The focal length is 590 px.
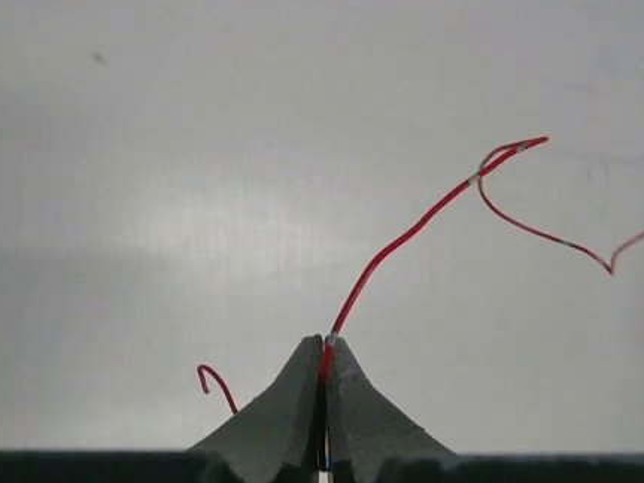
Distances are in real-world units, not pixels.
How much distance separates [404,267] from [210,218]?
11.4cm

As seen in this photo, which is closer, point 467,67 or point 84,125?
point 84,125

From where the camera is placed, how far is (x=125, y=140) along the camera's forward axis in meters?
0.275

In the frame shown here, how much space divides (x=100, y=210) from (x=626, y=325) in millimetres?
354

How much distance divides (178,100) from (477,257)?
0.193m

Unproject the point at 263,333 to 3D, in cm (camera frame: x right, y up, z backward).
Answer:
(-3.1, -4.8, -30.6)

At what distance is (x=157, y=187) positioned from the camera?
28.2 cm

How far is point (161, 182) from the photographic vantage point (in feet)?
0.927

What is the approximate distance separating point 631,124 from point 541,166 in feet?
0.267

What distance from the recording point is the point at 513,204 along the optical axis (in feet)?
1.188

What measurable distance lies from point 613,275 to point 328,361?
342mm

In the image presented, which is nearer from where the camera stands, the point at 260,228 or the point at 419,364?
the point at 260,228

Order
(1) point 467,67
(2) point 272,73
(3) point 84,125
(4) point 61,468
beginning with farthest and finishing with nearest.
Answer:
(1) point 467,67, (2) point 272,73, (3) point 84,125, (4) point 61,468

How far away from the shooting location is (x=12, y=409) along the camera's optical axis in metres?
0.263

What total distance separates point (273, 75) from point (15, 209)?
0.137 m

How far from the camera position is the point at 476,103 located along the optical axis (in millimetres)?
347

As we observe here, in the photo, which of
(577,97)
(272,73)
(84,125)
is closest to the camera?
(84,125)

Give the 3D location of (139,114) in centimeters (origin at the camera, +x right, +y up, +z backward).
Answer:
(-8.5, 5.9, -27.7)

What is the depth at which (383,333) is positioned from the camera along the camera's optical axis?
1.094 ft

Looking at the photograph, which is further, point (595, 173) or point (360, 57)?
point (595, 173)

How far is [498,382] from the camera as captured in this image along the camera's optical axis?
367 millimetres

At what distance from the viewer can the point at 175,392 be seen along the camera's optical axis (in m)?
0.290

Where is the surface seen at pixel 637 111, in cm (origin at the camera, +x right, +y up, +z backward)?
(21.3, 8.8, -39.6)
